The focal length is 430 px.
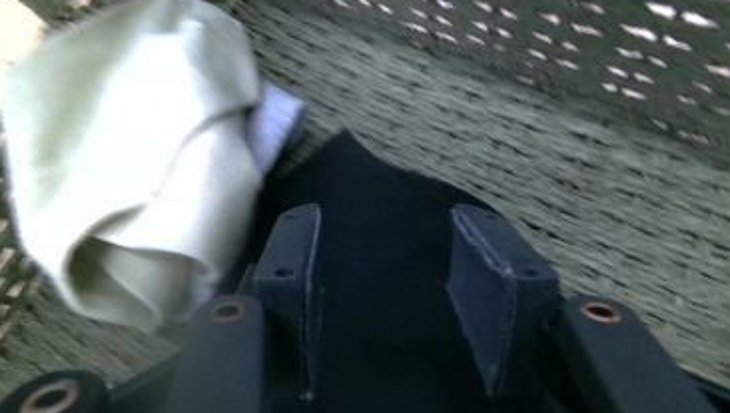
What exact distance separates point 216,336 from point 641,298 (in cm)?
15.3

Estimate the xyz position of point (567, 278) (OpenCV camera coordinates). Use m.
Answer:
(0.075, 0.027, 0.163)

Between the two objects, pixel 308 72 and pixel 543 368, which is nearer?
pixel 543 368

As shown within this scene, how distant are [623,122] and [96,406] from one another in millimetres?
192

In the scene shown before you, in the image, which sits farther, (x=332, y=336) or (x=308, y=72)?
(x=308, y=72)

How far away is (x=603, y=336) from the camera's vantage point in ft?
0.212

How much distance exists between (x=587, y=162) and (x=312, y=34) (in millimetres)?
136

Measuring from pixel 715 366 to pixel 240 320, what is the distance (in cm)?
16.3

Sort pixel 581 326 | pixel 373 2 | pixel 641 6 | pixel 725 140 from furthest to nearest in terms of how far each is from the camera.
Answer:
pixel 373 2, pixel 725 140, pixel 641 6, pixel 581 326

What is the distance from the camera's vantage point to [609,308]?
72 mm

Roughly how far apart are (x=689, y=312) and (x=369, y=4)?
0.175 meters

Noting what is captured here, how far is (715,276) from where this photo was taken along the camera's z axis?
15.5 cm

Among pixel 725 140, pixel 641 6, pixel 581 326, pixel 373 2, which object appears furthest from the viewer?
pixel 373 2

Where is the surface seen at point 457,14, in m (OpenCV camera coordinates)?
(0.037, -0.077, 0.177)

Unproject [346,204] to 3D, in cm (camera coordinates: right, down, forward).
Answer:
(-0.8, -0.1, 18.3)

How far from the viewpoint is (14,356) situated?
188 mm

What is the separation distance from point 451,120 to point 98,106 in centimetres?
13.5

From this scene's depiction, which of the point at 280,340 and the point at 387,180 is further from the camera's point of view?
the point at 387,180

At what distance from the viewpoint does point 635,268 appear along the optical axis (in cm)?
16.0

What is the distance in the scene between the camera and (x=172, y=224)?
13.7 cm

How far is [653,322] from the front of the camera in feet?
0.509

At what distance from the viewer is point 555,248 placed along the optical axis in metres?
0.166

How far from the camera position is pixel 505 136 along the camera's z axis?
0.593 feet
